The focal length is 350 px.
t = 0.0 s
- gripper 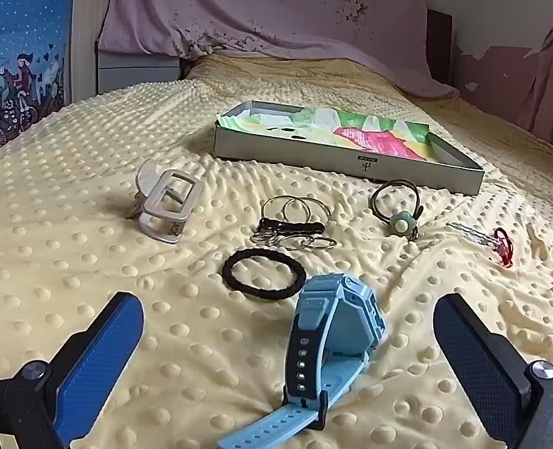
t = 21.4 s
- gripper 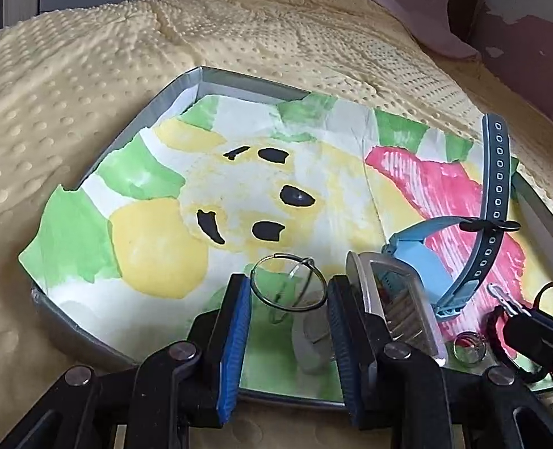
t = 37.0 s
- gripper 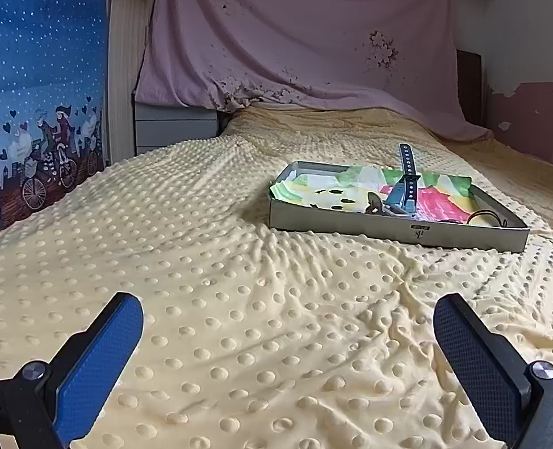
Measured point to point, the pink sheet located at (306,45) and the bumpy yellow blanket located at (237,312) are 173.1 cm apart.
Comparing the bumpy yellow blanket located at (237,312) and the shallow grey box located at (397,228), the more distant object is the shallow grey box.
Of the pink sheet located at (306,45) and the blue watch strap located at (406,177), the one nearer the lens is the blue watch strap.
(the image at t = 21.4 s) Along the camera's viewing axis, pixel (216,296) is 15.1 cm out.
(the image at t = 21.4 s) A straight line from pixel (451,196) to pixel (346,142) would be 10.4 cm long.
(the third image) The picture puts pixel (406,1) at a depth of 158.2 cm.
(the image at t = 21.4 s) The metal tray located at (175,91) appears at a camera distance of 23.6 cm.
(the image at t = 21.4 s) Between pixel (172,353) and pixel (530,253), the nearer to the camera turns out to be pixel (172,353).
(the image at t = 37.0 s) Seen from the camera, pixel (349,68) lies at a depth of 168.8 cm.
